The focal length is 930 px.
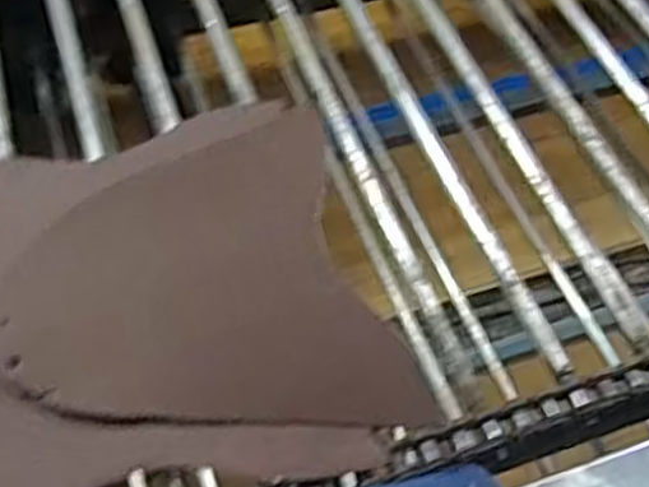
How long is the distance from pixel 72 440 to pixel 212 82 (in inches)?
11.61

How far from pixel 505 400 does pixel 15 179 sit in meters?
0.34

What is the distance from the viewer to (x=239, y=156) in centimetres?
61.6

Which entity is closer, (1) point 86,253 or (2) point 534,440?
(2) point 534,440

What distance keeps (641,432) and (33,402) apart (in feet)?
1.85

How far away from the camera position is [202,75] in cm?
70.9

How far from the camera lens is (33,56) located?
2.411 feet

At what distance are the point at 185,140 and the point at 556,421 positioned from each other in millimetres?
306

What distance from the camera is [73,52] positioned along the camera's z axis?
28.41 inches

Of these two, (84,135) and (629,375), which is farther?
(84,135)

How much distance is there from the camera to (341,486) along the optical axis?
1.671 feet

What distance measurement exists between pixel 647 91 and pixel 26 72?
0.47 metres

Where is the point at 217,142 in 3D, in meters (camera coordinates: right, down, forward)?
(-0.070, -0.067, 0.622)

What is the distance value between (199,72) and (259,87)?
0.05m

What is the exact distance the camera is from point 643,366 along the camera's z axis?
55.6cm

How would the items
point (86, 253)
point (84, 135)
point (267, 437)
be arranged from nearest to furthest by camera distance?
point (267, 437)
point (86, 253)
point (84, 135)

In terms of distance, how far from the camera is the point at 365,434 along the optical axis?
1.717 ft

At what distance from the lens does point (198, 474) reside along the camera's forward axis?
1.673 feet

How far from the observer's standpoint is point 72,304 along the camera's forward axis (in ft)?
1.92

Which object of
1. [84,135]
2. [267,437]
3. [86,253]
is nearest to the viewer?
[267,437]

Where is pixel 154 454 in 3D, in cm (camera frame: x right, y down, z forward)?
(-9.1, 11.4, 51.7)

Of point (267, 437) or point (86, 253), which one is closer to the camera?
point (267, 437)

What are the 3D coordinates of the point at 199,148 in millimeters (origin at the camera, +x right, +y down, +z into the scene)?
(-81, -63, 619)
